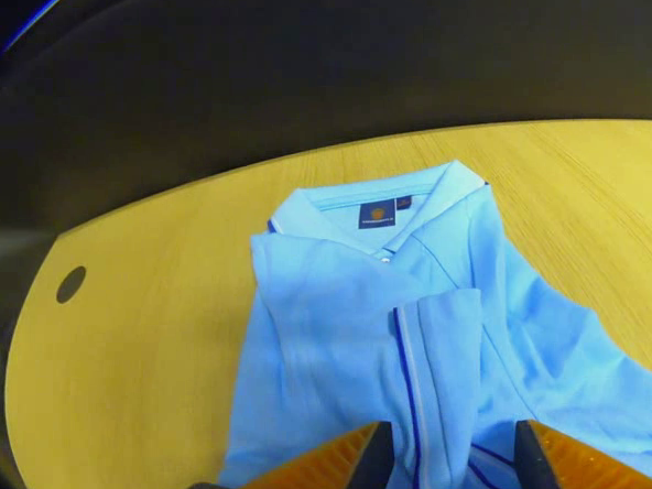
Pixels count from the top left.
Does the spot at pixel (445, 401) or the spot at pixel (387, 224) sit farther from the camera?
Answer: The spot at pixel (387, 224).
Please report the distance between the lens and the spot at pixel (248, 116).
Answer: 314 millimetres.
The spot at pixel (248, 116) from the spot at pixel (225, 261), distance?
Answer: 154 millimetres.
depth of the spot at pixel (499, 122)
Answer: 338 millimetres.
